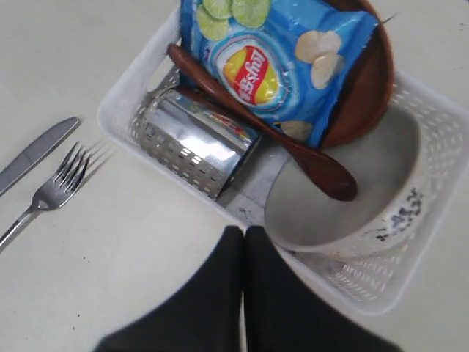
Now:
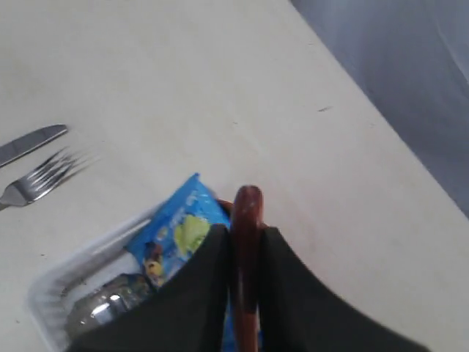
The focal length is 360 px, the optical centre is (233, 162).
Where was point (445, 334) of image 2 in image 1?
out of view
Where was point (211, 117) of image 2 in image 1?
hidden
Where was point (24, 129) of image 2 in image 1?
[35, 132]
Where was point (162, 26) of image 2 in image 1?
out of view
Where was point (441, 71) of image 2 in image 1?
out of view
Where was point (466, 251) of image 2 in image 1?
out of view
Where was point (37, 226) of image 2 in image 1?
[68, 233]
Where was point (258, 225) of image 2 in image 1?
on the gripper
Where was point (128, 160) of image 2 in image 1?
hidden
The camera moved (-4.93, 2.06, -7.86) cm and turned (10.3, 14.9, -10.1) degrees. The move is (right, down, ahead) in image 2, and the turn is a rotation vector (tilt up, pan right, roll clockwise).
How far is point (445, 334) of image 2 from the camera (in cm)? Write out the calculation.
Match in image 1: out of view, so can't triangulate
Depth ≈ 41.8 cm
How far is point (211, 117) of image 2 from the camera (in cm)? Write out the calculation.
Match in image 1: hidden, so can't triangulate
Depth ≈ 41.5 cm
